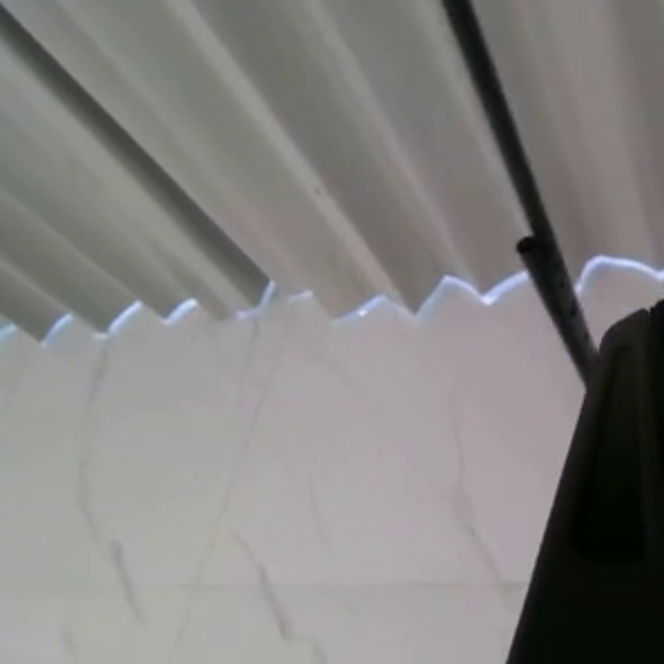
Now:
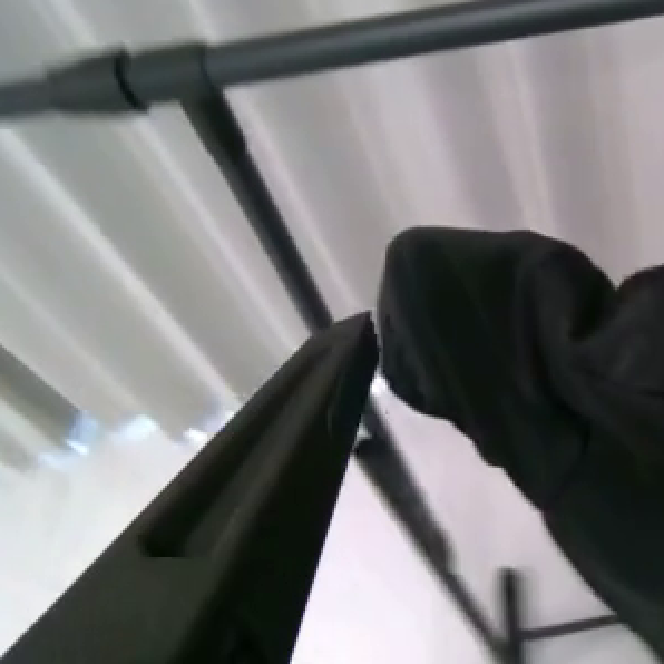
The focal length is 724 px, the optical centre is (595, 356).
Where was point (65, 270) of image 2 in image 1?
[259, 131]
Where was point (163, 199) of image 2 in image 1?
[344, 57]
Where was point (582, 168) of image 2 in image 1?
out of view
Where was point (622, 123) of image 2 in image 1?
out of view
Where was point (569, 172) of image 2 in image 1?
out of view
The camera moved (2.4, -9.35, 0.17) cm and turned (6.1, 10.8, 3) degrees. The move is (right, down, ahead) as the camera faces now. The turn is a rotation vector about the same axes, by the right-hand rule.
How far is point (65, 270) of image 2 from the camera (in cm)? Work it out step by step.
Same point in image 1: (259, 131)
Lens distortion: too large to triangulate
Estimated depth ≈ 120.8 cm
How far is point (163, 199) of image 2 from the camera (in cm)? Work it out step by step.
Same point in image 1: (344, 57)
Lens distortion: small
With the camera's turn undone = (344, 57) rotated by (-6.1, -10.8, -3) degrees = (177, 139)
Shift in y = 139 - 199 = -60 px
Pixels from centre = 139 - 356 = -217 px
Depth = (focal length × move down - pixels from centre × move ahead) / shift = (724 × (-9.35) - (-217) × 0.17) / (-60) = (-6769.4 - (-36.89)) / (-60) = -6732.51 / (-60) = 112.2 cm
